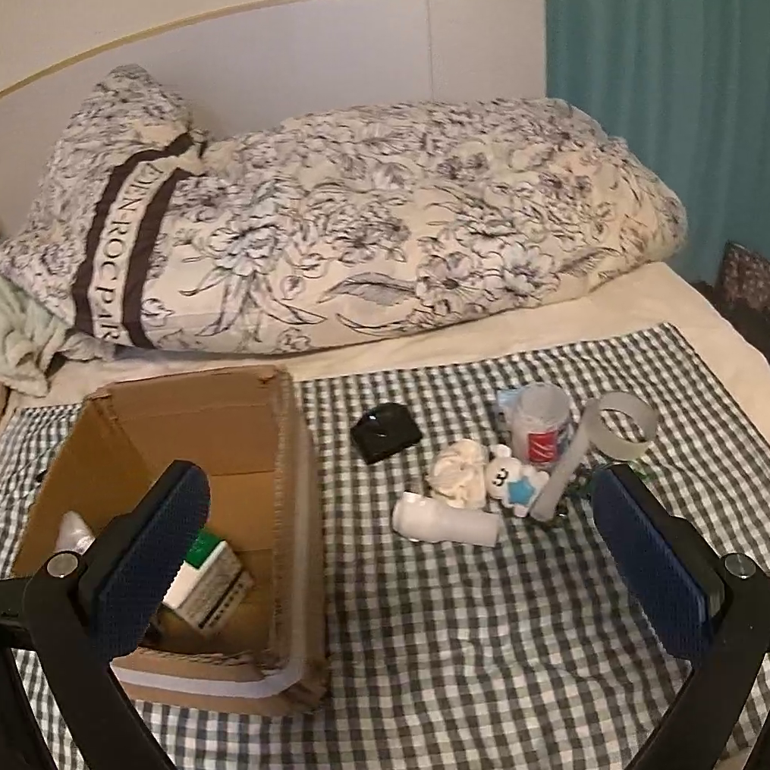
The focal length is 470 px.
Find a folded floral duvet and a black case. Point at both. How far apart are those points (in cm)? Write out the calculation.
Folded floral duvet: pixel (380, 239), depth ≈ 66.7 cm
Black case: pixel (385, 430), depth ≈ 51.1 cm
Offset across the image ≈ 24.3 cm
Depth offset = 66.7 - 51.1 = 15.6 cm
Distance = sqrt(offset across the image^2 + depth offset^2) = sqrt(24.3^2 + 15.6^2) = 28.9 cm
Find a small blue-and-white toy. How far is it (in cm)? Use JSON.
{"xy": [513, 483], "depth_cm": 42.5}
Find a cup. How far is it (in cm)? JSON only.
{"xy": [541, 426], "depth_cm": 43.3}
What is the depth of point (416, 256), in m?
0.668
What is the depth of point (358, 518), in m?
0.448
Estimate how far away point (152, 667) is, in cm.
20.0
